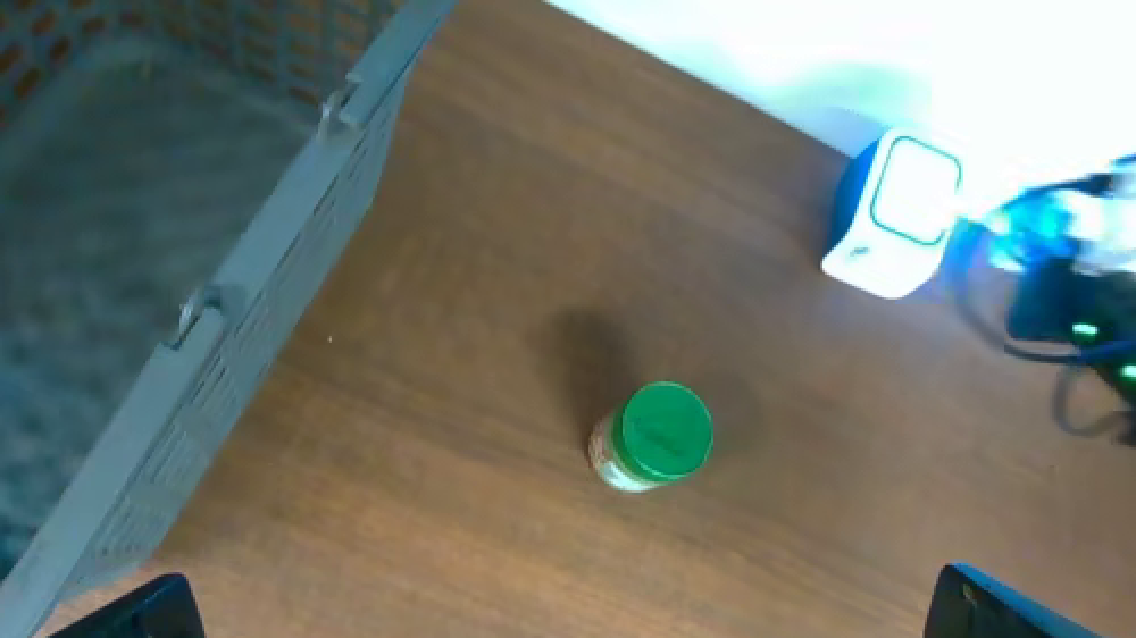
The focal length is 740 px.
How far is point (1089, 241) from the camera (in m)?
0.483
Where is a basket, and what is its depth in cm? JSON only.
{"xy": [121, 98], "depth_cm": 54.6}
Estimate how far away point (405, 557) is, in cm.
51.5
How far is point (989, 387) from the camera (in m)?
0.701
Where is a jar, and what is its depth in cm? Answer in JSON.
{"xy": [650, 441], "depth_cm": 49.1}
